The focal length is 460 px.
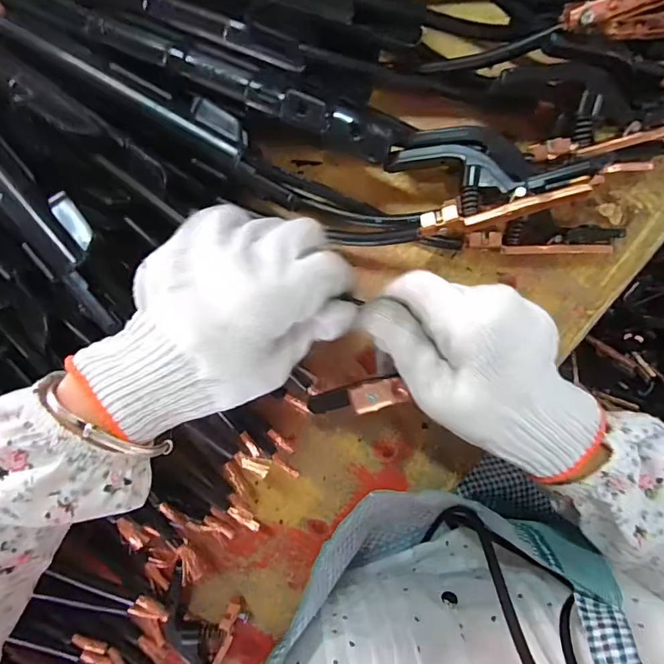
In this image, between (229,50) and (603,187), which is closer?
(229,50)

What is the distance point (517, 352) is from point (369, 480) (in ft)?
0.537

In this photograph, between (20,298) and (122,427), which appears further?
(20,298)

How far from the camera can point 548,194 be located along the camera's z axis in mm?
264

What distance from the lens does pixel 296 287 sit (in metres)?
0.217

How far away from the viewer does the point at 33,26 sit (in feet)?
0.935

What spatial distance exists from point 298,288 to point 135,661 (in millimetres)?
320

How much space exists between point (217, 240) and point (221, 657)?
305 mm

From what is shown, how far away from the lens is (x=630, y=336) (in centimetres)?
52.2

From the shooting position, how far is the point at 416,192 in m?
0.332

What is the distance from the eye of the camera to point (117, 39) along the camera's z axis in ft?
0.941

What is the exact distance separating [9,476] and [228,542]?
0.593ft

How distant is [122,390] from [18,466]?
2.15 inches

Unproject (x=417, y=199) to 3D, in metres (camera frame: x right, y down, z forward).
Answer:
(0.061, -0.093, 0.330)

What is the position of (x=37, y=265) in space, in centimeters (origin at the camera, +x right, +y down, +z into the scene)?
(-15.7, -3.5, 24.5)

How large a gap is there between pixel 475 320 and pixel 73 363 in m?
0.193

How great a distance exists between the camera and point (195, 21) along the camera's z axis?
0.287m

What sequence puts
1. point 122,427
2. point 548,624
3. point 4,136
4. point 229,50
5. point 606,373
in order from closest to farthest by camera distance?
point 122,427 < point 548,624 < point 4,136 < point 229,50 < point 606,373

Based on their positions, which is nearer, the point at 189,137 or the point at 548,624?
the point at 548,624

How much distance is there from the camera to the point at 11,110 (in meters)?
0.255

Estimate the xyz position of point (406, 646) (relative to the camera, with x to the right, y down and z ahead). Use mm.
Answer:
(40, 166, 230)

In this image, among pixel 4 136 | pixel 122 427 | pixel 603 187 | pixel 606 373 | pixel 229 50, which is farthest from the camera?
pixel 606 373

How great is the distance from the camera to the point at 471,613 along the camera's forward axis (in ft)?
0.812
